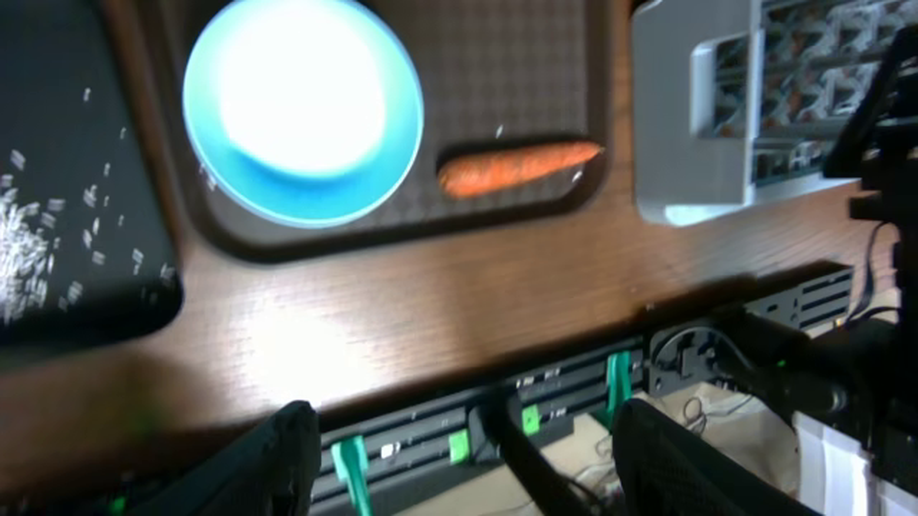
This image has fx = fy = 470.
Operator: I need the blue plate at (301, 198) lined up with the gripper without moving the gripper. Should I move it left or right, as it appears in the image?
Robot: right
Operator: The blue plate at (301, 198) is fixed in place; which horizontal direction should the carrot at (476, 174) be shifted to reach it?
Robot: left
